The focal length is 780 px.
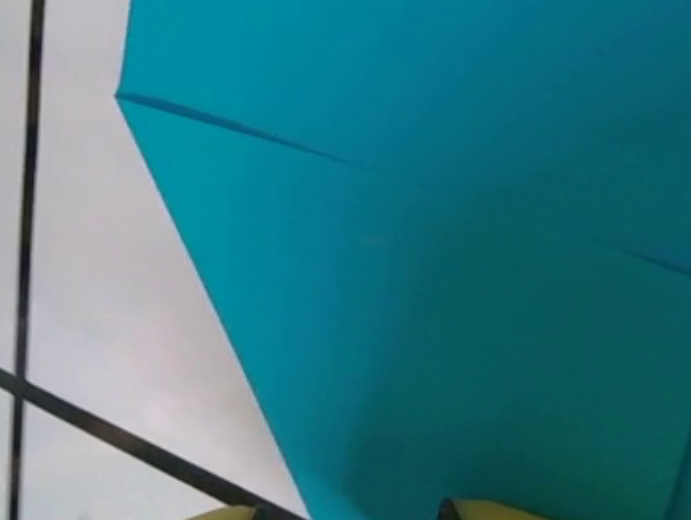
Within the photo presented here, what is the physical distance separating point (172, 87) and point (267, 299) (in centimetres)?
3.4

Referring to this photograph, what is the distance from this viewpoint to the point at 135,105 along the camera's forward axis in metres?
0.120

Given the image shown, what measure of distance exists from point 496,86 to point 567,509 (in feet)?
0.156

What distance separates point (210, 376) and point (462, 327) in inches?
1.76

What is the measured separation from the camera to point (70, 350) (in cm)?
13.6

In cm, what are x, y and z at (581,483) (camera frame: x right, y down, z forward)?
(2.6, 2.4, 8.6)

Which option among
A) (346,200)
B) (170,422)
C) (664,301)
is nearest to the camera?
(664,301)

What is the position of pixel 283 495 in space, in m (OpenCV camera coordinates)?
(-0.009, 0.034, 0.114)

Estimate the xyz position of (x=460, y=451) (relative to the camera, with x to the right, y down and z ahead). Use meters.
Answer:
(0.014, 0.023, 0.094)

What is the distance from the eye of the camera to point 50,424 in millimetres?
141

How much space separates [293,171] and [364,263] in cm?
1.6

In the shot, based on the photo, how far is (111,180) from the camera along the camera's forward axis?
12.5 cm

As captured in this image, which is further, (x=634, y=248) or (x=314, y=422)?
(x=314, y=422)

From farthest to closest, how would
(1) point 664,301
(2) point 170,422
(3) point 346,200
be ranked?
(2) point 170,422 > (3) point 346,200 > (1) point 664,301

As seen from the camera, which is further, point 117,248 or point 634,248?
point 117,248

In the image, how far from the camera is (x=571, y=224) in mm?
83

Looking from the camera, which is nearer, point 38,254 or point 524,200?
point 524,200

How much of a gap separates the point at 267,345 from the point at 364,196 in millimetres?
27

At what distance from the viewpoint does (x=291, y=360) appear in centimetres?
10.7

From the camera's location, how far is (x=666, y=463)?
8.0 centimetres

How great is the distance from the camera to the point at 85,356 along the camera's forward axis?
0.134m

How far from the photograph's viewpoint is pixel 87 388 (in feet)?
0.441
